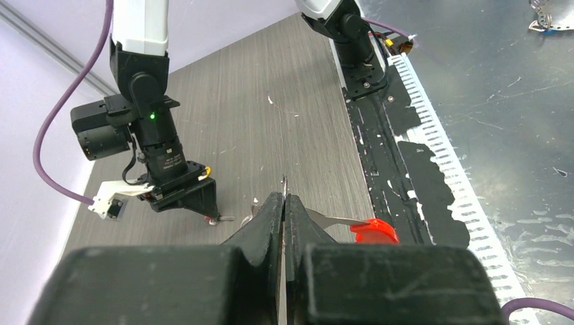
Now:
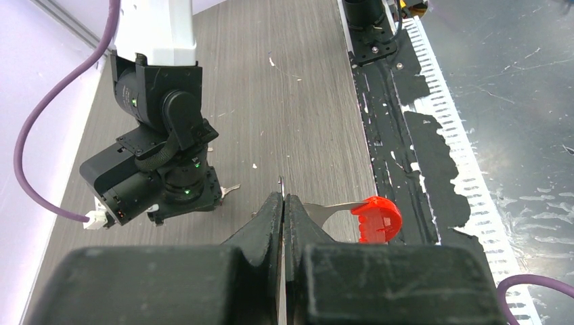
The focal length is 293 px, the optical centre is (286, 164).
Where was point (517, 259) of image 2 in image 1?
[521, 285]
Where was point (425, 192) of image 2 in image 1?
[423, 219]
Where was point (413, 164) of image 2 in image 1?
[409, 192]
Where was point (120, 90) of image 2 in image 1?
moved
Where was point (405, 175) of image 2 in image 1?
[402, 203]
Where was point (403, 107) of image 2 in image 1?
[396, 138]
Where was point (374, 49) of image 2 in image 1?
[366, 84]
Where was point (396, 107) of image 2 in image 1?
[390, 138]
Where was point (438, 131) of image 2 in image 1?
[431, 159]
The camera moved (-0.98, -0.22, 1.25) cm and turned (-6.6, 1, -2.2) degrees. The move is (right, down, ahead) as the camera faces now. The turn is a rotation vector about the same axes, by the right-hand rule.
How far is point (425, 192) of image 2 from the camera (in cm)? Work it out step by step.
Match in image 1: (423, 219)
Lens distortion: small
With the camera's turn undone = (423, 219) rotated by (6.6, -1, 2.2) degrees = (413, 189)
Disparity in x = 413 - 425 = -12 px
Pixels from centre = 413 - 286 = 127 px
Depth = (focal length × move right - pixels from centre × move ahead) / disparity = (293 × (-0.98) - 127 × 1.25) / (-12) = (-287.14 - 158.75) / (-12) = -445.89 / (-12) = 37.2 cm
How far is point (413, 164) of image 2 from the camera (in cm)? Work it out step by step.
Match in image 1: (409, 192)
Lens distortion: small
With the camera's turn undone = (409, 192) rotated by (6.6, -1, 2.2) degrees = (402, 163)
Disparity in x = 402 - 413 = -11 px
Pixels from centre = 402 - 286 = 116 px
Depth = (focal length × move right - pixels from centre × move ahead) / disparity = (293 × (-0.98) - 116 × 1.25) / (-11) = (-287.14 - 145) / (-11) = -432.14 / (-11) = 39.3 cm
